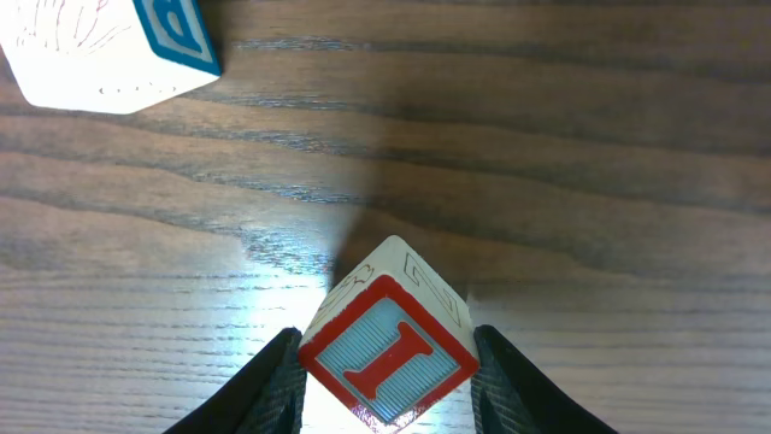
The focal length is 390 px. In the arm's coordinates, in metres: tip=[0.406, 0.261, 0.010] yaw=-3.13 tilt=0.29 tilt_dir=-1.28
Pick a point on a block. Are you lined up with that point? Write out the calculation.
Block: pixel (387, 344)
Where the gripper would land: (380, 358)
Error right in the picture ≈ 0.002 m
Error up in the picture ≈ 0.010 m
Picture right, in the arm's axes = (cos(yaw), sin(yaw)) = (cos(-3.13), sin(-3.13)) = (-1.000, -0.012)
Picture up, in the arm's axes = (-sin(yaw), cos(yaw)) = (0.012, -1.000)
Move = error right * picture right + error up * picture up = 0.002 * (-1.000, -0.012) + 0.010 * (0.012, -1.000) = (-0.002, -0.010) m
New position = tip + move = (0.406, 0.261) + (-0.002, -0.010) = (0.404, 0.251) m
Distance to move = sqrt((-0.002)^2 + (-0.010)^2) = 0.010 m
Lined up (within 0.02 m)? 0.010 < 0.02, so yes
